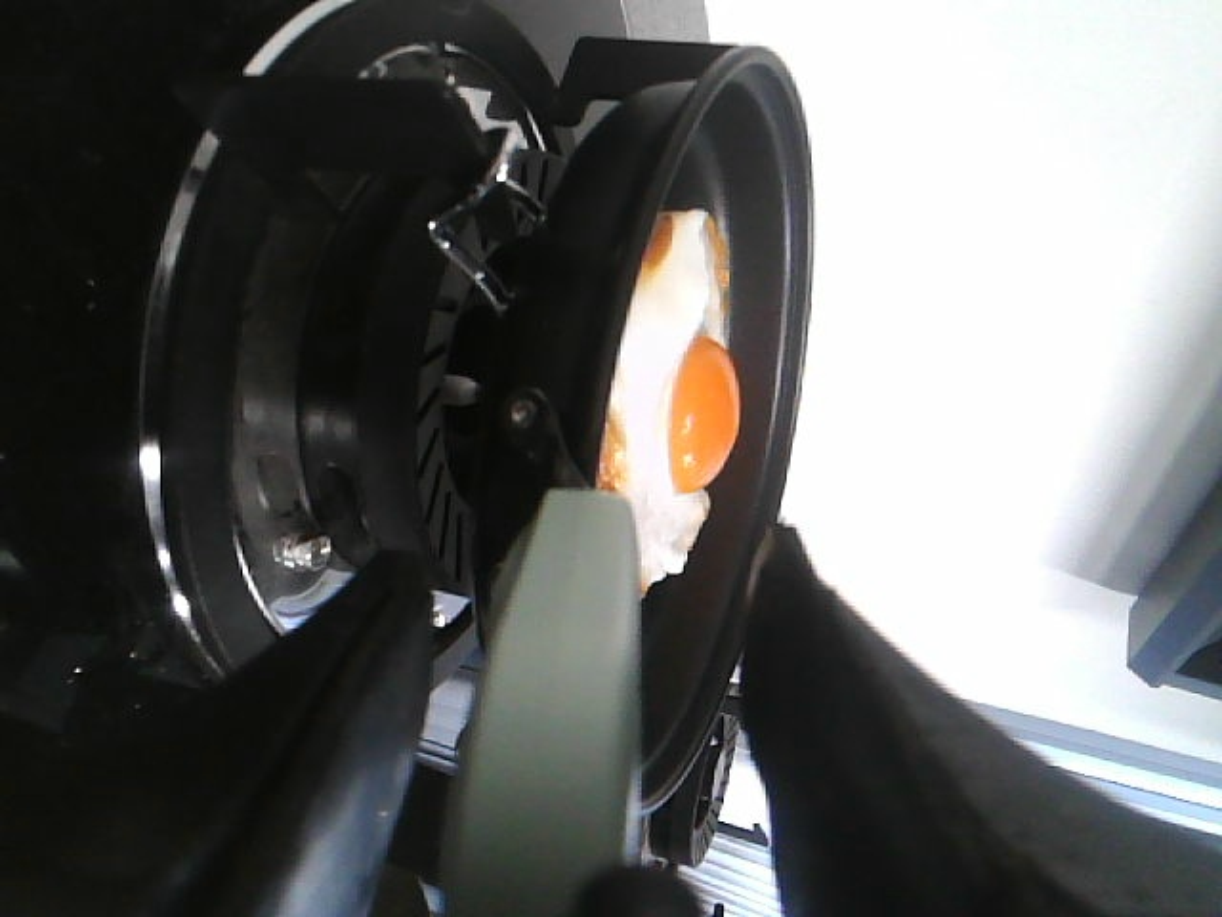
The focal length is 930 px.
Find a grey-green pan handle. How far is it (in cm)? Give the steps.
Location: (554, 707)
Endpoints: (472, 701), (638, 703)
Apparent size = √((638 - 472)² + (703 - 701)²) = 166 px
Physical size ≈ 1.4 cm
Depth = focal length · physical size / apparent size = 930 · 1.4 / 166 = 7.8 cm
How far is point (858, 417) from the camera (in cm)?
71.3
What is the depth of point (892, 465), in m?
0.75
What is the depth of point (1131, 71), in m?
0.41
